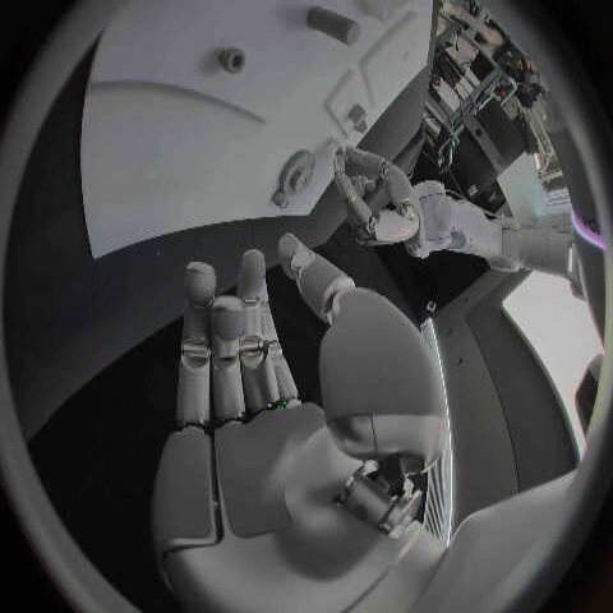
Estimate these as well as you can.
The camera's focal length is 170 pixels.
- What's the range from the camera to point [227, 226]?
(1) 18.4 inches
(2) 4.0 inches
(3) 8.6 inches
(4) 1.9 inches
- 3
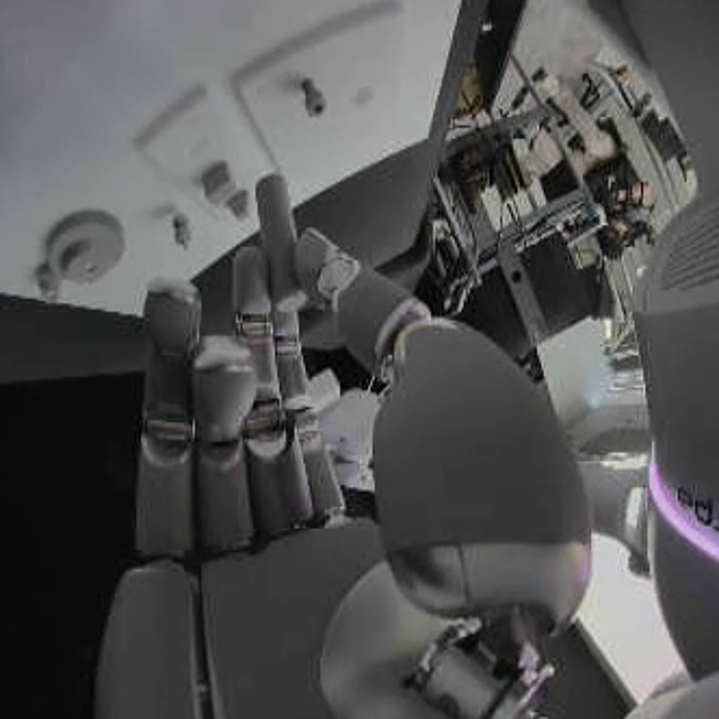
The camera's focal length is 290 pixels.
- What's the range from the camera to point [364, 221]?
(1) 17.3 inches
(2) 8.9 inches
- 1
